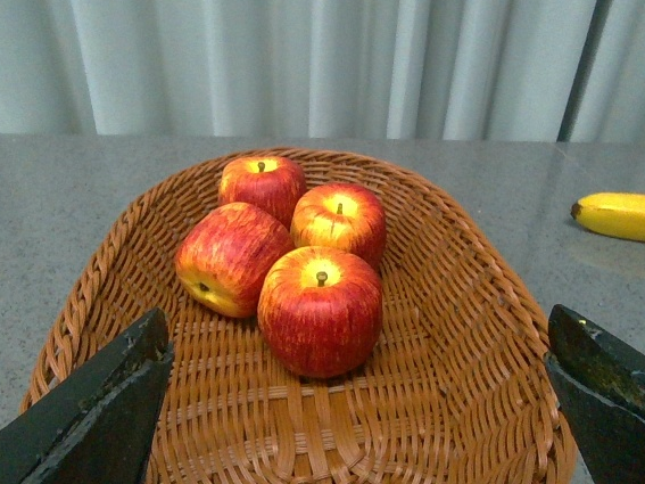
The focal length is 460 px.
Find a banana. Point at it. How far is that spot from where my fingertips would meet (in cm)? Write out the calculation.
Where the fingertips would meet: at (354, 300), depth ~ 10.2 cm
Banana: at (636, 216), depth ~ 39.4 cm
Forward = object depth - fingertip depth = 39.4 - 10.2 = 29.2 cm
Right of the fingertips ~ 27.7 cm
Down from the fingertips ~ -1.9 cm
Total distance = sqrt(forward**2 + right**2 + down**2) = sqrt(29.2**2 + 27.7**2 + (-1.9)**2) = 40.3 cm
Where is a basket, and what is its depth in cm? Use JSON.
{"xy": [449, 403], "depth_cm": 23.8}
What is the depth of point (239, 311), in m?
0.280
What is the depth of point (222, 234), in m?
0.270
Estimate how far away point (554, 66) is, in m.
0.590
